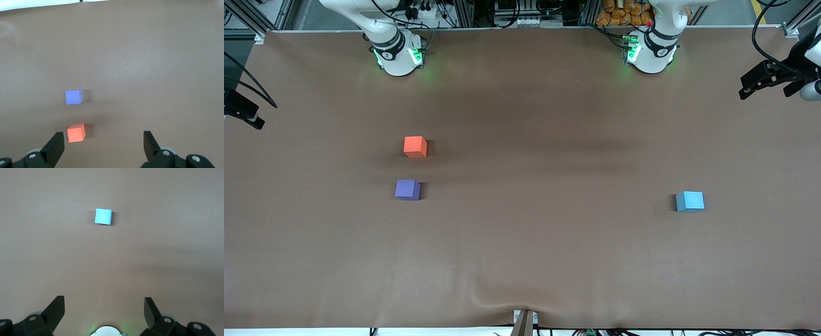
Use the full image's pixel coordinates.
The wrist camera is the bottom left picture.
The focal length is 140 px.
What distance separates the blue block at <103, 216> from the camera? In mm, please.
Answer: 546
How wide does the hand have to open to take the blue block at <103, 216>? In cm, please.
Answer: 7.0
